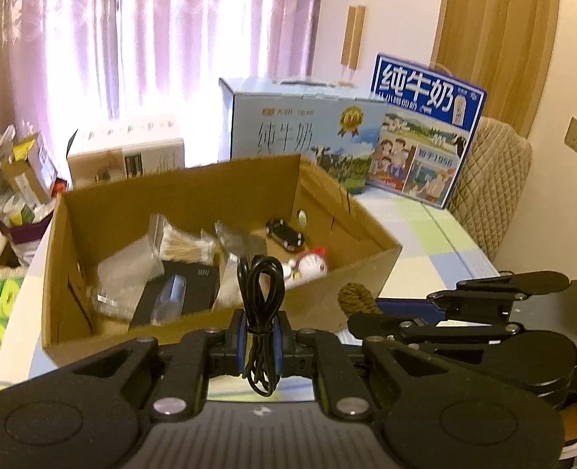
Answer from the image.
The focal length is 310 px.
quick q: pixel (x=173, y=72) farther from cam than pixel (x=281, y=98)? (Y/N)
Y.
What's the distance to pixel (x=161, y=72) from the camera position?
Around 1.131 m.
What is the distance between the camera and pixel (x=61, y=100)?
Around 1.029 m.
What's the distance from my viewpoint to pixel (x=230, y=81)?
Around 0.441 m.
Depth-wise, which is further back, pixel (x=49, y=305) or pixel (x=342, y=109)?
Pixel (x=342, y=109).
